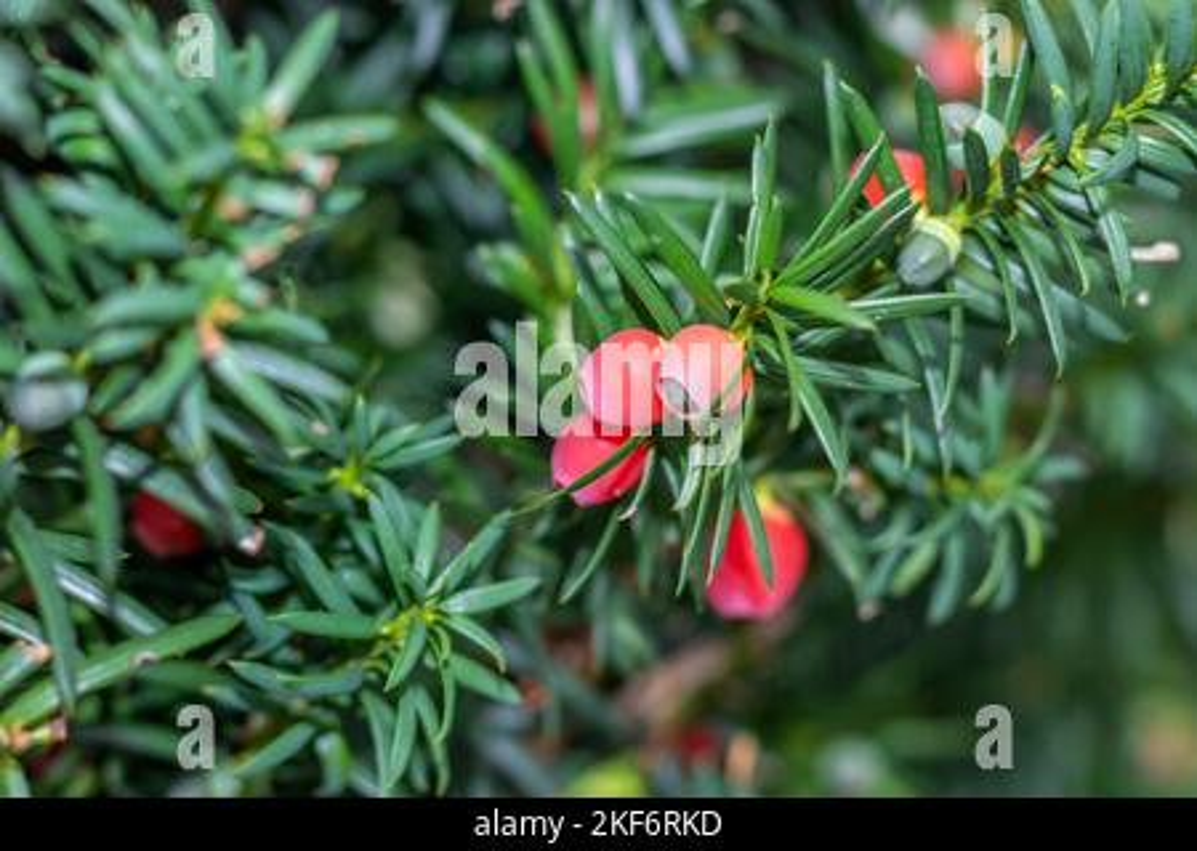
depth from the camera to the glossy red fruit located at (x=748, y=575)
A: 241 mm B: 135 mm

A

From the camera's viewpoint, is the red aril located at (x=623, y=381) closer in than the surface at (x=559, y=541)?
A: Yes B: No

A

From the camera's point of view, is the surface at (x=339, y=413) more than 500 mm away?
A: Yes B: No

B

